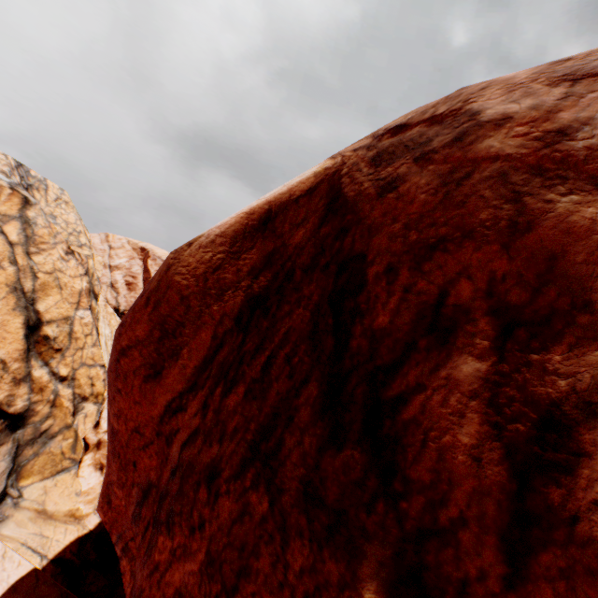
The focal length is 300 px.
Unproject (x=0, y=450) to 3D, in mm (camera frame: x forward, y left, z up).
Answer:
(15859, 15835, -8054)

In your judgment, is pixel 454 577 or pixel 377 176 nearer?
pixel 454 577

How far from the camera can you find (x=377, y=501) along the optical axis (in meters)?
1.55

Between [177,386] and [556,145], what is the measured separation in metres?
3.38

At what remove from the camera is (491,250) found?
1.62m

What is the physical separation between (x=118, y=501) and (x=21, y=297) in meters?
18.2

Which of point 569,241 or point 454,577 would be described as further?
point 569,241

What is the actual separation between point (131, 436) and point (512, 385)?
367 centimetres

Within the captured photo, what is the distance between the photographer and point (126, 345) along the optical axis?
10.1ft

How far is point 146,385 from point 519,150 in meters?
3.56

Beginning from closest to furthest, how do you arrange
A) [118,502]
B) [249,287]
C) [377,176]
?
[377,176]
[249,287]
[118,502]

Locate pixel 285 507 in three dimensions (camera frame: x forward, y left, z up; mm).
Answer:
(1899, 86, -1327)

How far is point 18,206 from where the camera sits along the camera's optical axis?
17.2 m

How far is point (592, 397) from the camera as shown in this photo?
50.9 inches

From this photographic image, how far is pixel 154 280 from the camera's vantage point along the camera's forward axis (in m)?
3.13

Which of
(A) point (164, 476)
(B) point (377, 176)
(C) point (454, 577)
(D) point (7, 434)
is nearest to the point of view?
(C) point (454, 577)

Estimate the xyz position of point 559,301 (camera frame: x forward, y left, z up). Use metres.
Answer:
(1.44, -1.25, -0.01)

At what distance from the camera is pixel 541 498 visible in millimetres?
1245

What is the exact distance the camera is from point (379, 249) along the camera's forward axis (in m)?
2.03

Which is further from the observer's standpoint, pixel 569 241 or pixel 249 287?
pixel 249 287

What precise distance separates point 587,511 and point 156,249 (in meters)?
43.9

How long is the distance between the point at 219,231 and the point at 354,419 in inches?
83.0

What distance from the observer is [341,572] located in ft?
5.13
